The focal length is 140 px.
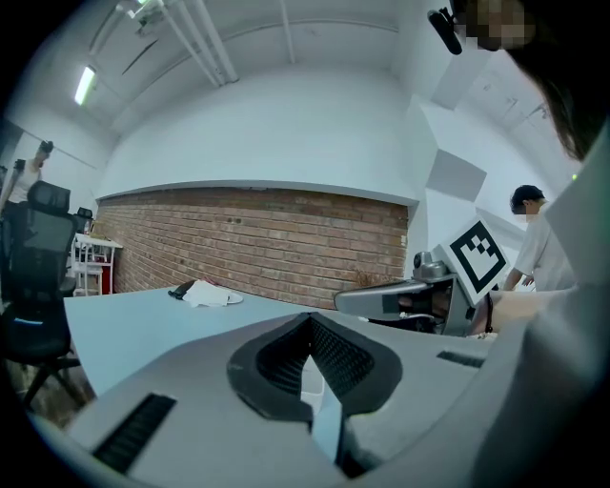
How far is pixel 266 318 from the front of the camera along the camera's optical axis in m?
0.54

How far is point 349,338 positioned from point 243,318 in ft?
1.83

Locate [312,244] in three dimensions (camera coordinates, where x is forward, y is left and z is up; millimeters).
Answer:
(823, -34, -6)

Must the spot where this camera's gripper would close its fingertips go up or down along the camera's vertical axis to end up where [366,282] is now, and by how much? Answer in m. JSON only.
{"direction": "down", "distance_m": 0.128}

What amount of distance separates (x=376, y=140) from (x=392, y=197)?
0.39 metres

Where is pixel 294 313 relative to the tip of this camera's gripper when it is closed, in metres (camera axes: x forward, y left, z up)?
(0.539, 0.067, -0.281)

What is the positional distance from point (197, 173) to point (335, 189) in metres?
0.94

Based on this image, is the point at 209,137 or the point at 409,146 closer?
the point at 409,146

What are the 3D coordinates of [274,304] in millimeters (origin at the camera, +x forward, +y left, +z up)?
(728, 173, -329)

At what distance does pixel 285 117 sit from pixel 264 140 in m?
0.25

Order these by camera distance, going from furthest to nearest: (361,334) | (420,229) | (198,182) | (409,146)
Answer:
(198,182)
(409,146)
(420,229)
(361,334)

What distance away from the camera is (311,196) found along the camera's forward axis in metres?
0.86

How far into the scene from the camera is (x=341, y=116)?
0.77 meters

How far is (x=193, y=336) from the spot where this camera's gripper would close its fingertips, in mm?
426

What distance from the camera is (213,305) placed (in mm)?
529

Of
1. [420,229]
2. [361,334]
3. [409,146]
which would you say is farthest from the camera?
[409,146]

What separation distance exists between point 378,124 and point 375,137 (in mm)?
151

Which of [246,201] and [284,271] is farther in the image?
[246,201]

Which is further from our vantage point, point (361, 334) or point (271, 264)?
point (271, 264)

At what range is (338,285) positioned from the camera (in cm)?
78.1

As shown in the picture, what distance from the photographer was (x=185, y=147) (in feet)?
2.87

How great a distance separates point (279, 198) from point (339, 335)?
887 millimetres

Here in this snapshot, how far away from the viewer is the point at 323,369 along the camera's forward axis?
0.08 m

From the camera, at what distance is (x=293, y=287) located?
0.80 m

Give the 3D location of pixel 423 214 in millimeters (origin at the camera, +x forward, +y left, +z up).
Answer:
(626, -614, 149)

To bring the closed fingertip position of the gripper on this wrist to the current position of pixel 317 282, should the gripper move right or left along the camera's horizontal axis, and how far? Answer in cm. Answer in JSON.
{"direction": "right", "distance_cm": 5.7}

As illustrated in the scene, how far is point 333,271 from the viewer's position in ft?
2.60
